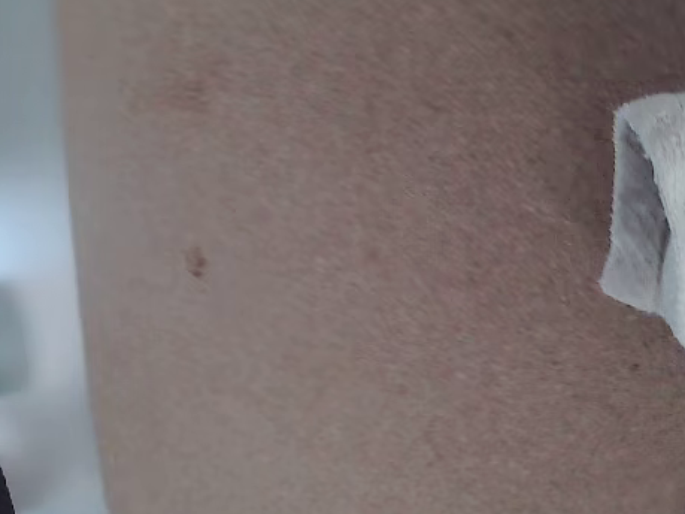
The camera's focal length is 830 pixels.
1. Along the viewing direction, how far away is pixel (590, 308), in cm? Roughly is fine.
22 cm.
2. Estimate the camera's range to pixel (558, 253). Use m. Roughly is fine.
0.22 m.
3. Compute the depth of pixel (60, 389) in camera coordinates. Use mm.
476 mm.
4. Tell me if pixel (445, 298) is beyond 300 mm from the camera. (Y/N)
N.
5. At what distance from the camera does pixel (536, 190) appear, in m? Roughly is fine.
0.23 m.
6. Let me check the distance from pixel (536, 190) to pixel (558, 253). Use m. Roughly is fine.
0.02 m.
